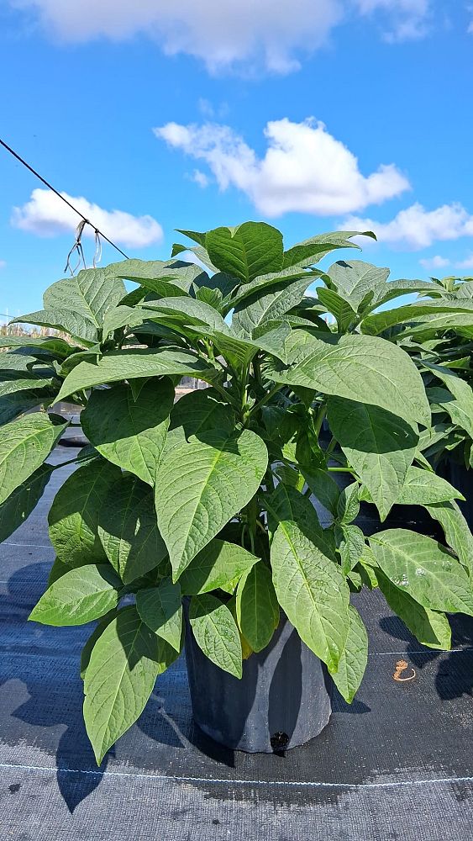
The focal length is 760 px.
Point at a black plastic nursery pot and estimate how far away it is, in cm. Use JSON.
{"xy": [260, 695], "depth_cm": 139.0}
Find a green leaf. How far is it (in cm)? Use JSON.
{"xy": [354, 372], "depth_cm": 100.4}
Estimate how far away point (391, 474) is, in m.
1.060
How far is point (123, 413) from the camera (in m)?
1.146
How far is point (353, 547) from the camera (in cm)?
123.3
